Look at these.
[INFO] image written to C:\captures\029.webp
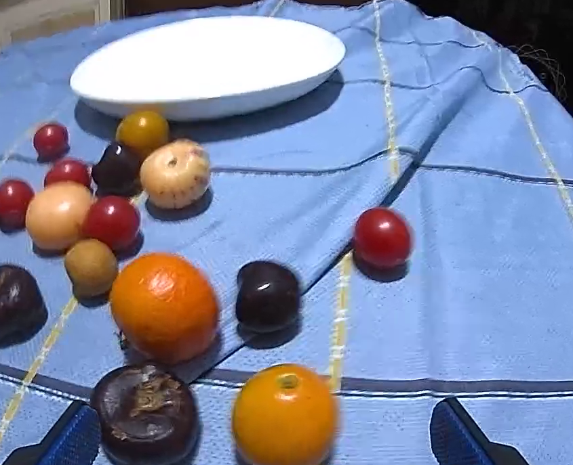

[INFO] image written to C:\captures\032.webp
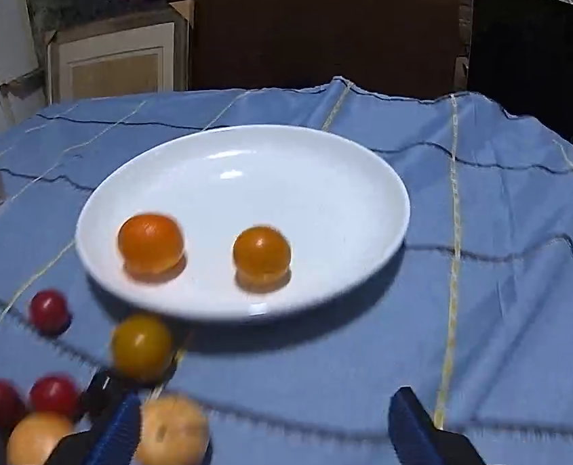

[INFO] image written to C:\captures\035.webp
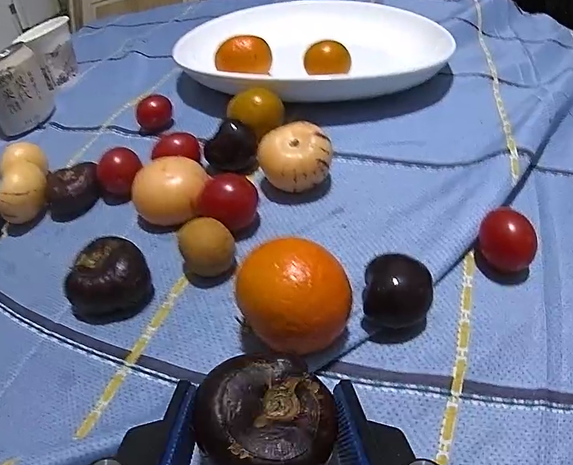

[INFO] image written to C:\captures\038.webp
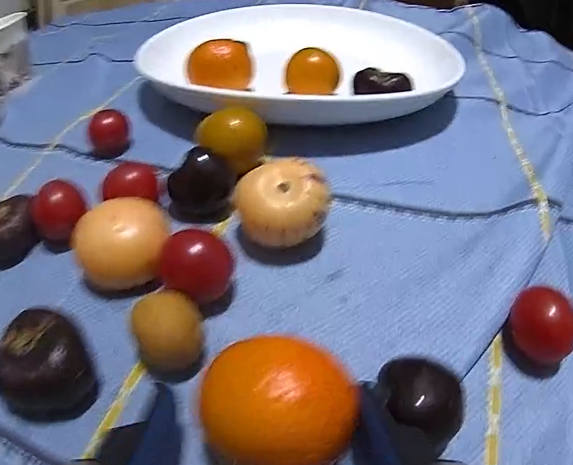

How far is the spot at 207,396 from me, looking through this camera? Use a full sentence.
The spot at 207,396 is at a depth of 3.9 inches.
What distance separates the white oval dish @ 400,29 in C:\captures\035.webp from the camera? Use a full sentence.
The range from the camera to the white oval dish @ 400,29 in C:\captures\035.webp is 15.6 inches.
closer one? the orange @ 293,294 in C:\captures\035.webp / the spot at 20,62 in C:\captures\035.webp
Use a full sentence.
Between the spot at 20,62 in C:\captures\035.webp and the orange @ 293,294 in C:\captures\035.webp, the nearer to the camera turns out to be the orange @ 293,294 in C:\captures\035.webp.
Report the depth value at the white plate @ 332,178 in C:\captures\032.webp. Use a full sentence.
The distance from the camera to the white plate @ 332,178 in C:\captures\032.webp is 14.8 inches.
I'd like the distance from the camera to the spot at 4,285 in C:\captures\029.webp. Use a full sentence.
Relative to the camera, the spot at 4,285 in C:\captures\029.webp sits at a depth of 6.7 inches.
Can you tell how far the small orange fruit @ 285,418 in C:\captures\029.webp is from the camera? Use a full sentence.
From where the picture was taken, the small orange fruit @ 285,418 in C:\captures\029.webp is about 4.5 inches away.
